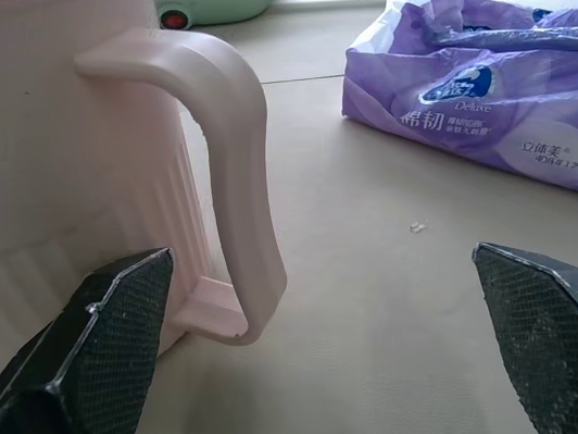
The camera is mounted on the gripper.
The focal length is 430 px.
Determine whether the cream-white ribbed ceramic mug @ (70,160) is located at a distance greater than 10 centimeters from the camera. Nope
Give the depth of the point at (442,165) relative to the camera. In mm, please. 216 millimeters
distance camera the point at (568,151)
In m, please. 0.18 meters
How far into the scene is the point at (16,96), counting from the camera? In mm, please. 72 millimeters
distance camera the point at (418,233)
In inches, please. 7 inches
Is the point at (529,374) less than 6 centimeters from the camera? Nope
